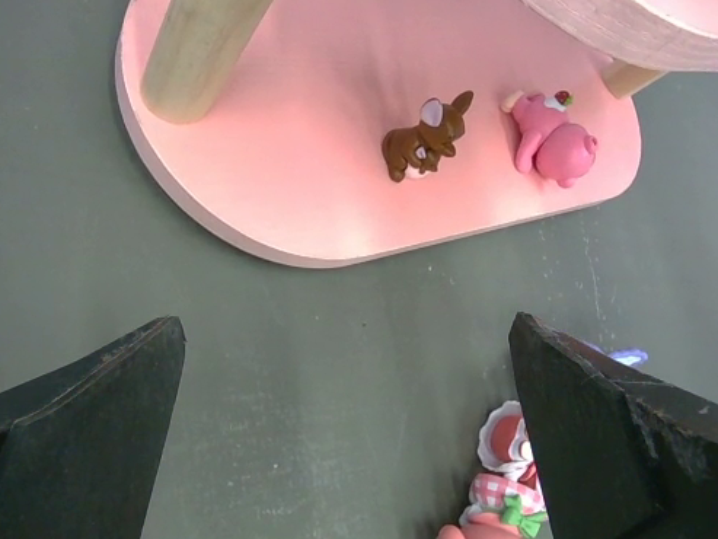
From where the picture was taken, the point at (641, 19) is about 12.6cm away.
The estimated depth of the point at (692, 519) from the camera is 7.2cm.
Of the two, the point at (677, 281) and the point at (89, 143), the farther is the point at (677, 281).
From the lens, the point at (593, 469) is about 10.0cm away.
From the look of it, the point at (80, 47) is 25.3cm from the camera.
From the lens, the point at (76, 181) is about 23.6cm away.
The estimated distance from the point at (692, 519) to the point at (89, 143) is 25.0cm.
